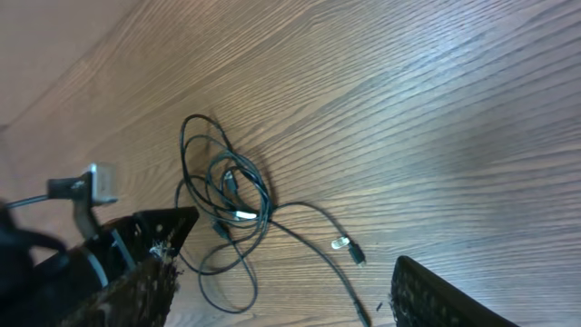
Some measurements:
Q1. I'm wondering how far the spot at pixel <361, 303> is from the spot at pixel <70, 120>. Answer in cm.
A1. 68.8 cm

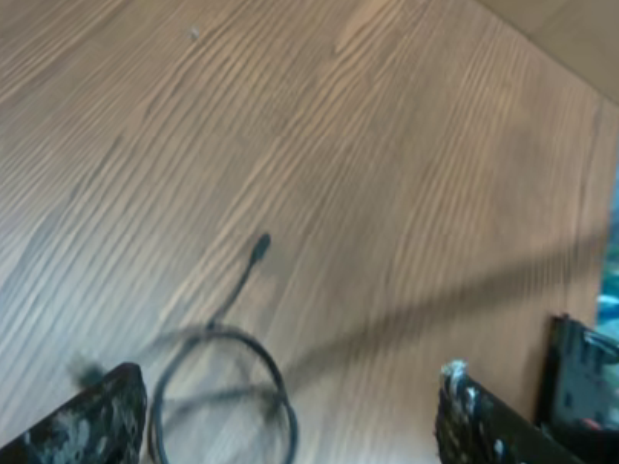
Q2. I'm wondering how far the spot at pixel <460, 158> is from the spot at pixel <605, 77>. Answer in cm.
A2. 33.7 cm

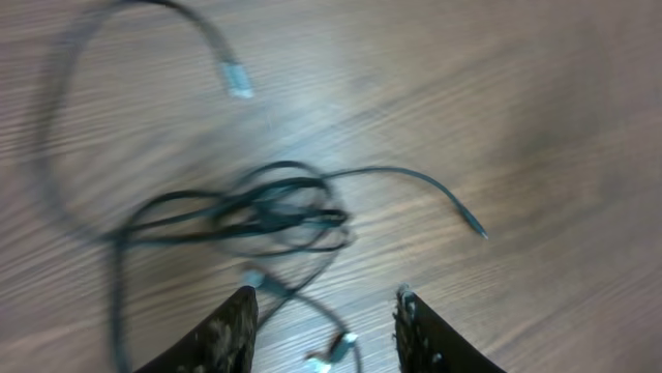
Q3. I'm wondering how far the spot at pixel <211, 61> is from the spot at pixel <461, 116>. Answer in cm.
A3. 23.6 cm

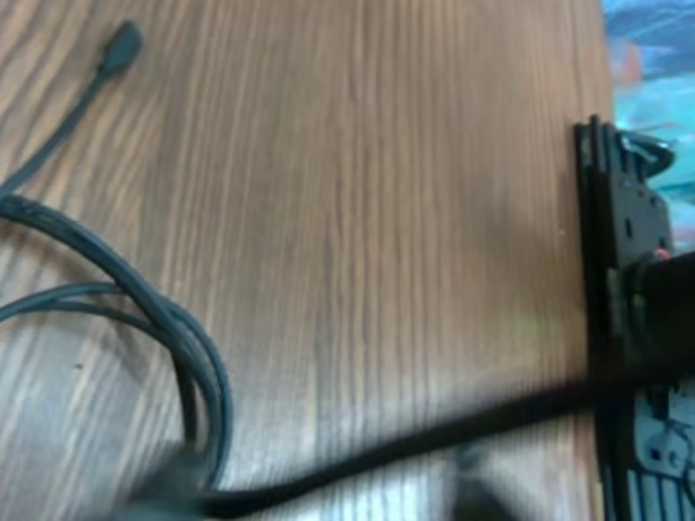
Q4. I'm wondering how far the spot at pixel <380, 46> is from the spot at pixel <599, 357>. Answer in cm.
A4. 23.8 cm

